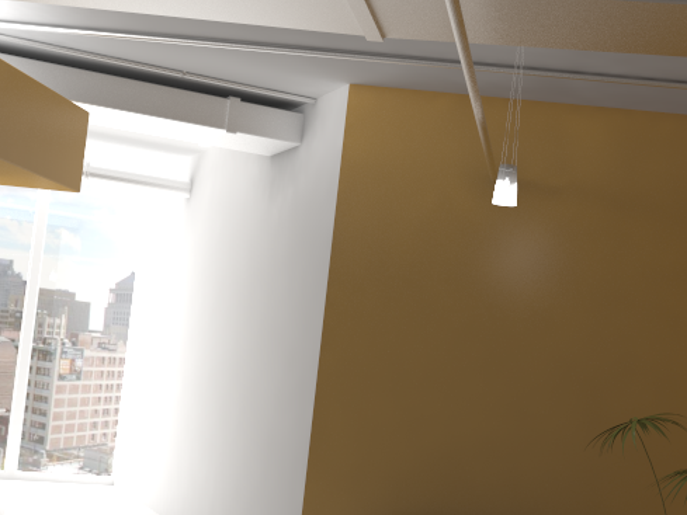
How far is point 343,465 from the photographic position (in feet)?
35.1

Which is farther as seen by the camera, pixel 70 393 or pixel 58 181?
pixel 70 393

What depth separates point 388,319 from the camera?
10.8 metres

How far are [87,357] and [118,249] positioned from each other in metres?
1.61

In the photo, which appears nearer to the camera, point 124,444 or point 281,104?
point 281,104

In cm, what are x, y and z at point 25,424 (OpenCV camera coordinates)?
(-440, 234, 1782)

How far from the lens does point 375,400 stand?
1071 centimetres

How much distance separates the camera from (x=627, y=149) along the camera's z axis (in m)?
10.6

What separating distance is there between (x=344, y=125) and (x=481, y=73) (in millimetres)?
1468

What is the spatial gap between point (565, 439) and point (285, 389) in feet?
8.79

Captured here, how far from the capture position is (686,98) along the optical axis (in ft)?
32.8

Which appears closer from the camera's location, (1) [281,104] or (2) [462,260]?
(2) [462,260]

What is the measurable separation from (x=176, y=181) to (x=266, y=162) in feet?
10.4

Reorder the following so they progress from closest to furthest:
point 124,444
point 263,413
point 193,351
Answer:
point 263,413
point 193,351
point 124,444

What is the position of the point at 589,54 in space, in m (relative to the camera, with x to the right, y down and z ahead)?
(1.80, -1.49, 9.08)

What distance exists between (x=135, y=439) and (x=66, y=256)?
9.40ft

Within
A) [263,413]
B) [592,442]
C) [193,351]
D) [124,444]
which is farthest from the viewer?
[124,444]

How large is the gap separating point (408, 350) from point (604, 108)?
2.69m

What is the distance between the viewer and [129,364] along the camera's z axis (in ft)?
59.7

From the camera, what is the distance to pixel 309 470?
10731mm

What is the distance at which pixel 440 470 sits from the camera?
10.6 meters

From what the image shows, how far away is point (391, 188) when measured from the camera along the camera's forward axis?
10874 mm

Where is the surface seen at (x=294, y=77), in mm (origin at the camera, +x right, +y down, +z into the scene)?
(-418, -1564, 11085)
